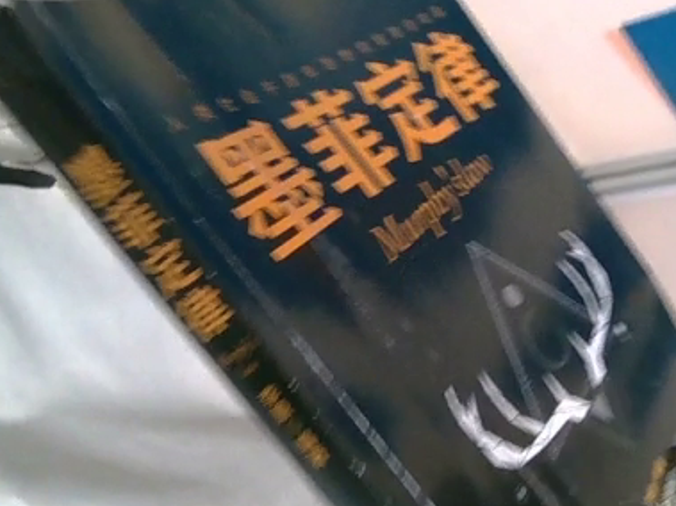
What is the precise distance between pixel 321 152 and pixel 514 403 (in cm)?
6.9

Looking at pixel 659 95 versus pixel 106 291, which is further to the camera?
pixel 659 95

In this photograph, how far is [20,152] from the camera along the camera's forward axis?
30.1 centimetres

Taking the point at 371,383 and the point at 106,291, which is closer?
the point at 371,383

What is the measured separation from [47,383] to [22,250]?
0.185 ft

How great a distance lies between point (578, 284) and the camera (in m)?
0.19

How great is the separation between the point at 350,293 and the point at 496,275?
5.0 cm

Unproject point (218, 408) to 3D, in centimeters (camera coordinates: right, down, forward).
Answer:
(-6.1, 8.1, 36.5)

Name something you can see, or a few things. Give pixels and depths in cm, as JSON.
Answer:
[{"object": "backpack", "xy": [50, 323], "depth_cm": 30.7}, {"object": "black book", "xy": [371, 250], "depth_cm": 14.5}]

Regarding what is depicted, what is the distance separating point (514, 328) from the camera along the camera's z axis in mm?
165

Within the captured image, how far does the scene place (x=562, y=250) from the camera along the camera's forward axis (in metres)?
0.19

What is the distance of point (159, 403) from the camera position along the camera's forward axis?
0.35 meters

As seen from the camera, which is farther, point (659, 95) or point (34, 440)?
point (659, 95)

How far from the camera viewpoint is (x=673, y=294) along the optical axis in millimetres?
781

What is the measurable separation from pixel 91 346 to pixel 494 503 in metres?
0.24

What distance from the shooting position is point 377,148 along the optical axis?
0.523 ft

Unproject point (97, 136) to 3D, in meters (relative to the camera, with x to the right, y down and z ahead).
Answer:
(-0.038, -0.018, 0.118)

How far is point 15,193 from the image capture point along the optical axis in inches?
11.85
